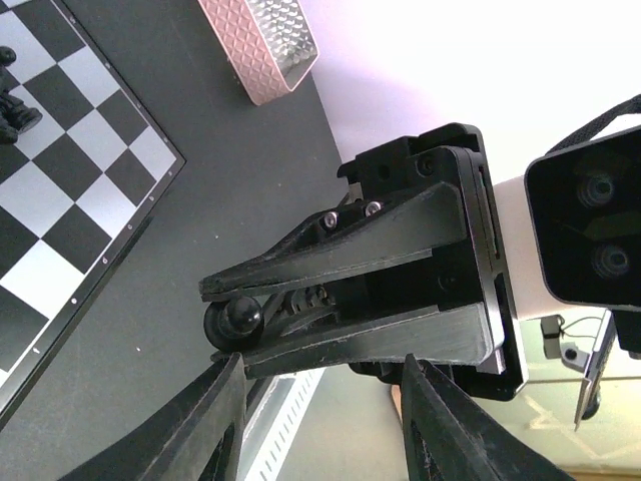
I want to know how far the spot at (530,112) is from the camera. Measure in millimeters. Roughly is fine. Answer: 654
Between the spot at (401,277) and the spot at (118,413), which is at greater depth? Answer: spot at (118,413)
What's the depth of the spot at (386,349) in this frame, in millimeters? Roughly is fine. Answer: 110
Depth of the spot at (39,270) from the viewer, in millimeters? Roughly is fine. Answer: 211
The spot at (161,128) is how far from the camera, in millimeters? Roughly is fine. Answer: 313
Tell me how far into the scene the spot at (377,235) sits, measured from the camera. Measure in millimeters. Roughly is fine. Answer: 111
